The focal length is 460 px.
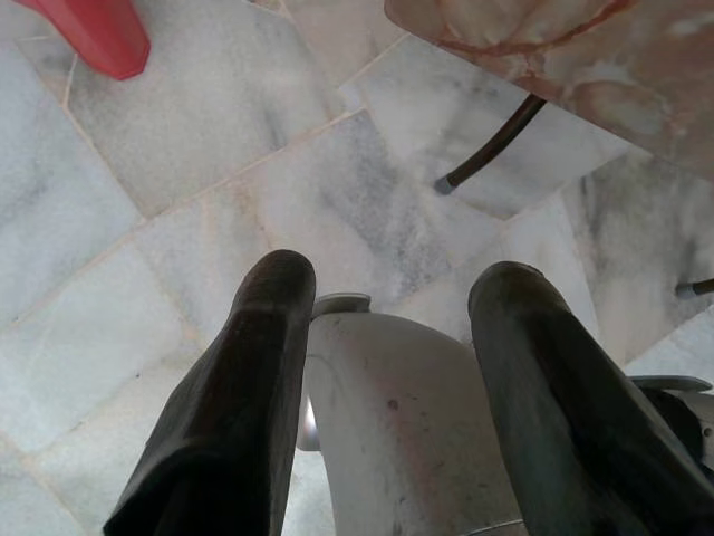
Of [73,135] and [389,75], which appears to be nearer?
[73,135]

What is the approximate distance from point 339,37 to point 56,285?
505 millimetres

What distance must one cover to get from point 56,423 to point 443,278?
56.1cm

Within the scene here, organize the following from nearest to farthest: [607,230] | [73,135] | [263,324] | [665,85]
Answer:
[263,324] < [665,85] < [73,135] < [607,230]

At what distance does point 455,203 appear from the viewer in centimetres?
67.7

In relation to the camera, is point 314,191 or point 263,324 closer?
point 263,324

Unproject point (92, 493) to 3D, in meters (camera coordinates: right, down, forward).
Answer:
(-0.355, 0.296, 0.590)

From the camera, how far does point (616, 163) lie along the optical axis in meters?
0.74

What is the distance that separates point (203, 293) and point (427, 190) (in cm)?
35.1

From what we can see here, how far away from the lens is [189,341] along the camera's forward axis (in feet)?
1.99

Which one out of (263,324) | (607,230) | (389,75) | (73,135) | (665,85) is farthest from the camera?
(607,230)

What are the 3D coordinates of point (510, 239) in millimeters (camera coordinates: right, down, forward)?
(234, -47, 699)

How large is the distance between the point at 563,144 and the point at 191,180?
57.2 cm

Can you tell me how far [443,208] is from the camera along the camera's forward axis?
0.67m

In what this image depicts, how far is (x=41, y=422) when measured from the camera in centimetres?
57.5

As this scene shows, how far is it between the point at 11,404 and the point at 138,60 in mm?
465

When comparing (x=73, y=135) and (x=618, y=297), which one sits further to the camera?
(x=618, y=297)

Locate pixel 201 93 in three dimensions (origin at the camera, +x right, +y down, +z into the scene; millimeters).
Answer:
(-212, -235, 596)

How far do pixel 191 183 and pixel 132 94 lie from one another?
135 mm

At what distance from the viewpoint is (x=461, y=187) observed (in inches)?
26.69

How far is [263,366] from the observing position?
6.2 cm

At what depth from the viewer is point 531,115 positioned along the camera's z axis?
0.53 meters

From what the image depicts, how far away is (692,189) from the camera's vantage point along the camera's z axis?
2.582 ft
